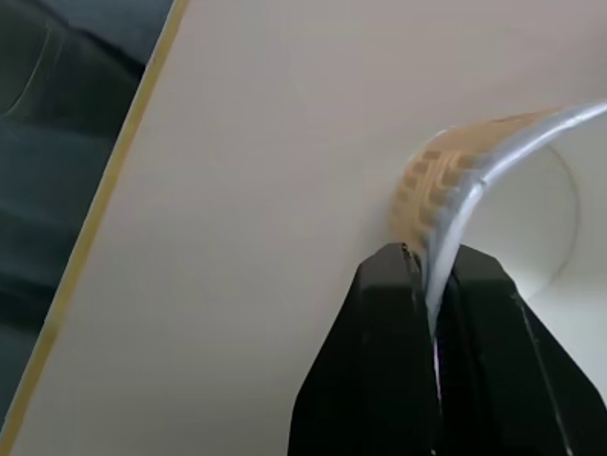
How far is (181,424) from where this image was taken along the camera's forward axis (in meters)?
0.21

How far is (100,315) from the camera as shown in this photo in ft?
0.66

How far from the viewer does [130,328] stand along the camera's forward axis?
0.671 ft

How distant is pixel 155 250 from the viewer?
0.655 feet

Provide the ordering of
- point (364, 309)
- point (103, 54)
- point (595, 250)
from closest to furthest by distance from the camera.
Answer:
point (364, 309)
point (595, 250)
point (103, 54)

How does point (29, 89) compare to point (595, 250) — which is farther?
point (29, 89)

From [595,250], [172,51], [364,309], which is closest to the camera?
[364,309]

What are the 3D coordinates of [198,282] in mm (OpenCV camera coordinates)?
(-34, 18, 204)

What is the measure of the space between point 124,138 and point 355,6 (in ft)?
0.28

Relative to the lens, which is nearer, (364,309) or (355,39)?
(364,309)

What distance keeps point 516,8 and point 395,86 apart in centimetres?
5.0

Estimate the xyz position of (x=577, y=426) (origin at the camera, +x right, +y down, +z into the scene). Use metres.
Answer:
(0.028, 0.020, 0.059)

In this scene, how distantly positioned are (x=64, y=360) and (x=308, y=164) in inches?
3.99

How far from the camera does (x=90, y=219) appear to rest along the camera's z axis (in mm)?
196

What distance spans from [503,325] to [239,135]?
0.457 ft

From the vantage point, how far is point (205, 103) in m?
0.19

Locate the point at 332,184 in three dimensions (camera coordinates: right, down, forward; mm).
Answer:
(10, -15, 202)

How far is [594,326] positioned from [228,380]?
0.12 metres

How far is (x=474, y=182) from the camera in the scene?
7.5 cm

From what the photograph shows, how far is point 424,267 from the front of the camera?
0.261 ft

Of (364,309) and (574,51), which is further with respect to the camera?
(574,51)

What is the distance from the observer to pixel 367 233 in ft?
0.68
